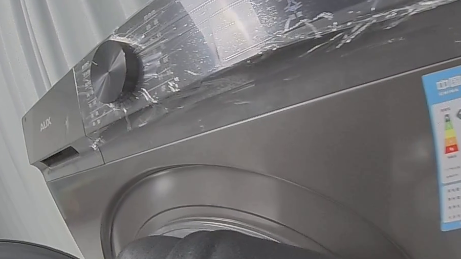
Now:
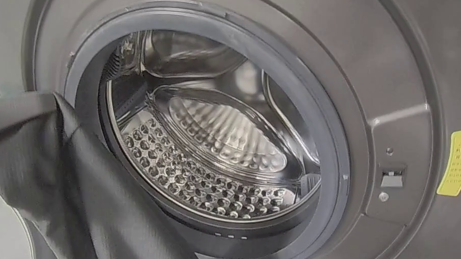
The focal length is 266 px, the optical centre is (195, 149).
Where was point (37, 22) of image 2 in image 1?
[114, 208]
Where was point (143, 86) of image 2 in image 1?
hidden
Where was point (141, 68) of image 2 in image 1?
hidden
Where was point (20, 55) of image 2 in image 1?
[98, 225]
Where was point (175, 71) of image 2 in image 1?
hidden
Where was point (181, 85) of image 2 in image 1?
hidden
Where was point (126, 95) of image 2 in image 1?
hidden
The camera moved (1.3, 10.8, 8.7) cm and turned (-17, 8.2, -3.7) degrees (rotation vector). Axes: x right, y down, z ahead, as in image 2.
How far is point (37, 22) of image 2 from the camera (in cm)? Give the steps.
Same point in image 1: (114, 208)
Lens distortion: too large to triangulate
Estimated depth ≈ 24.9 cm
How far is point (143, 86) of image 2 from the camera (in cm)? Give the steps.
Same point in image 1: hidden, so can't triangulate
Estimated depth ≈ 58.5 cm
